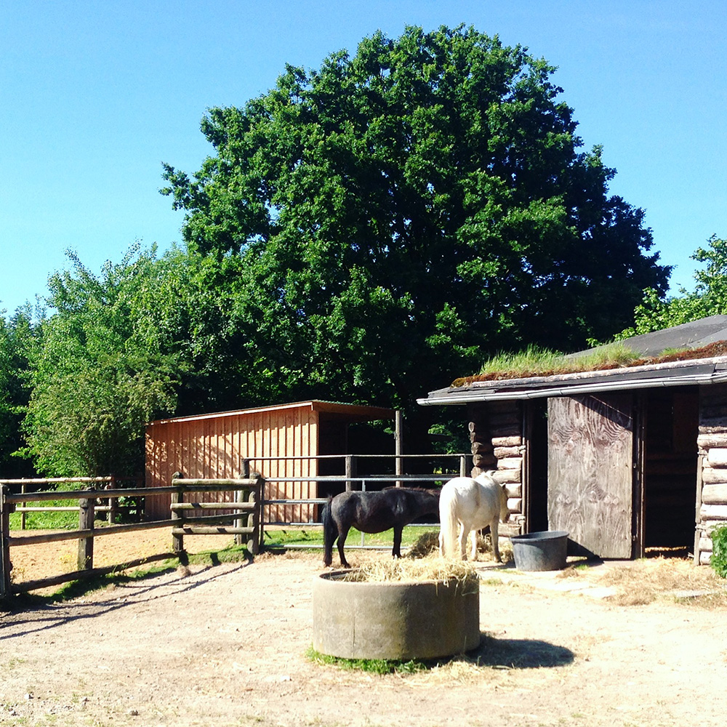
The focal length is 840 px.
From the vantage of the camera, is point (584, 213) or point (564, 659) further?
point (584, 213)

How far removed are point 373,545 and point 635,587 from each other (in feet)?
14.9

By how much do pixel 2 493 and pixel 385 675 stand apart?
535 centimetres

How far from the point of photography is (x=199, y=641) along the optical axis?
743 centimetres

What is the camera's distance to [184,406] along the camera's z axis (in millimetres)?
22938

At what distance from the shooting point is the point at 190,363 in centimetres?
2289

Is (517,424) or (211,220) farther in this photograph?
(211,220)

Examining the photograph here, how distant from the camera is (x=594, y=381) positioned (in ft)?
36.7

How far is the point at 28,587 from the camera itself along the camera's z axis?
9414 mm

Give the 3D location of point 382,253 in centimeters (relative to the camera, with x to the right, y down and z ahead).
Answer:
(50, -296, 2245)

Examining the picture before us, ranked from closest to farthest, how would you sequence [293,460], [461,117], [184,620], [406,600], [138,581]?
[406,600] < [184,620] < [138,581] < [293,460] < [461,117]

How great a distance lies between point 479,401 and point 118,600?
6088 millimetres

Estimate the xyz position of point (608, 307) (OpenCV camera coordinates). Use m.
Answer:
(6.74, -1.55, 23.02)

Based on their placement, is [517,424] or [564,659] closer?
[564,659]

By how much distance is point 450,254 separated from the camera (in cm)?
2269

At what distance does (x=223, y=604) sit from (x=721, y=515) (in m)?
5.84

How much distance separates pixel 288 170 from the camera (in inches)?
901

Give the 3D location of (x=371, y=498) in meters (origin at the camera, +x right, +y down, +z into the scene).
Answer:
(0.11, 1.70, 10.50)

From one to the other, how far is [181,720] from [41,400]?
61.3 feet

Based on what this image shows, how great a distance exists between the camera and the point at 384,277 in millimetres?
21875

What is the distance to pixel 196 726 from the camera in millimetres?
5031

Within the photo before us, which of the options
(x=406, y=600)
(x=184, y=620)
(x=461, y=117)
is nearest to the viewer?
(x=406, y=600)

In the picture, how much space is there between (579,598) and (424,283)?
46.0 ft
